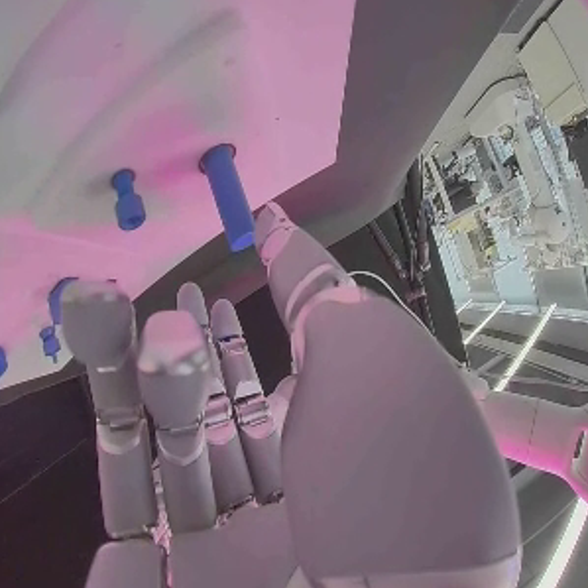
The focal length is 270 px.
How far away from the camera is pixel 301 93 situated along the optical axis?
5.34 inches

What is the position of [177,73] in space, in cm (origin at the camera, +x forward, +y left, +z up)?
(8.5, 4.4, 6.9)

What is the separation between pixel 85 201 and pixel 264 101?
97mm

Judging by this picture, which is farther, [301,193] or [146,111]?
[301,193]

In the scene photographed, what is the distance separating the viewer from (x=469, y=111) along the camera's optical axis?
1.906m

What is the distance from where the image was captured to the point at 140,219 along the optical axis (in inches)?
4.22

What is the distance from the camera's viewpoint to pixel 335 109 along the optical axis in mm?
165

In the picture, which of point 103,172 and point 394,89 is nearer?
point 103,172

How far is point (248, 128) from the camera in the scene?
0.139m

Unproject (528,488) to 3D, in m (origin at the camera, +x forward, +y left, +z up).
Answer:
(2.088, -2.934, -1.826)

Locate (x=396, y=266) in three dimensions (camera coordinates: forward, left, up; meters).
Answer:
(0.638, -0.257, 0.060)

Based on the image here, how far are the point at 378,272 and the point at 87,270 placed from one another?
63.8 centimetres

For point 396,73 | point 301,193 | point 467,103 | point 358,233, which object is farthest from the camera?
point 467,103

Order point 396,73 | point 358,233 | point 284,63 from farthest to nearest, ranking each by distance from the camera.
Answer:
point 358,233
point 396,73
point 284,63

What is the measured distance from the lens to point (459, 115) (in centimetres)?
191.0

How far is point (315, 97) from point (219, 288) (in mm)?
333

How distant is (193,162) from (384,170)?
0.275 meters

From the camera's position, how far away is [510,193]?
2.415 meters

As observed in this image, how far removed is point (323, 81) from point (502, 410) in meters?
0.446

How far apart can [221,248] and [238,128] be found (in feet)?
0.543

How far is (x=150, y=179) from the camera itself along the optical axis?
4.86 inches

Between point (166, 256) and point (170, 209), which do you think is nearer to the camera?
point (170, 209)

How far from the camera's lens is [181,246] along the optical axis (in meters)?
0.218
